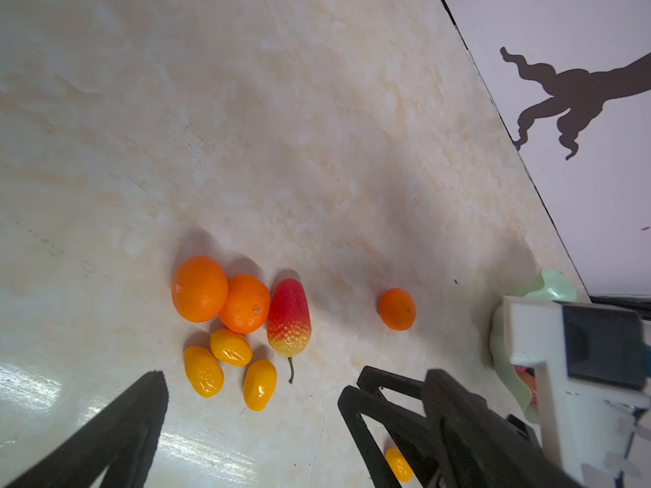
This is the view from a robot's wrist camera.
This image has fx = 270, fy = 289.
Q: Give me the direct distance from the orange near x=200, y=287 to the strawberry near x=289, y=329.
A: The distance is about 8.4cm.
Q: How wide is the orange near x=200, y=287 from the gripper's point of view?
A: I'd say 3.7cm.
Q: Which is nearer to us in this shot, the orange near x=200, y=287 or the strawberry near x=289, y=329?
A: The orange, it seems.
